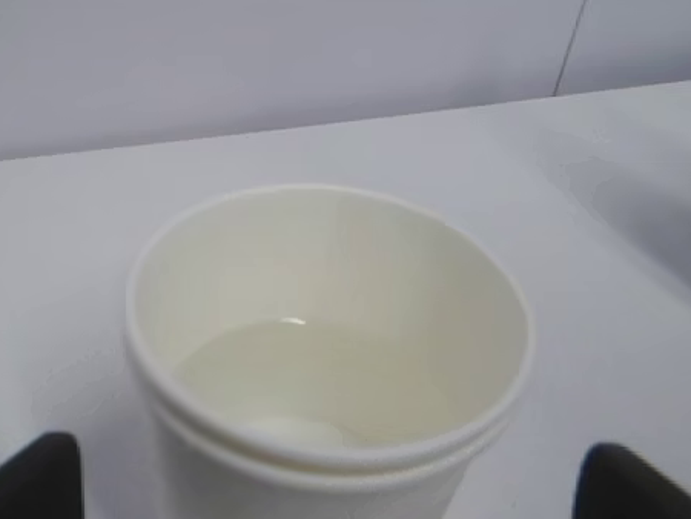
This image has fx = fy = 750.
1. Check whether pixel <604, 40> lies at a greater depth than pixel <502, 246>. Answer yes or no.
Yes.
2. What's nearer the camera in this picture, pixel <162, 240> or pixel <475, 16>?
Pixel <162, 240>.
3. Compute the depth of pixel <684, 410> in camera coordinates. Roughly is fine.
24 centimeters.
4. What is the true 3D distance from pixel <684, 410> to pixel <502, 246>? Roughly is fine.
10 centimeters.
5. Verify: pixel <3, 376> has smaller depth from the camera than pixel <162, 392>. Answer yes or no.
No.
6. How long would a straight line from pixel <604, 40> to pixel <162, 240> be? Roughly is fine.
44 centimeters.
